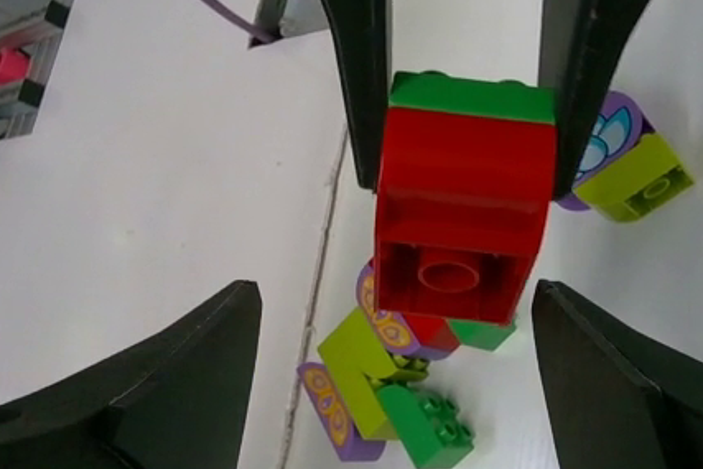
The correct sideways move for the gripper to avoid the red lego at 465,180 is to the left.
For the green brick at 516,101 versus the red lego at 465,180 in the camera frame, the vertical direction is up.
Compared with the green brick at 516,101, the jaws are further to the left in the image.
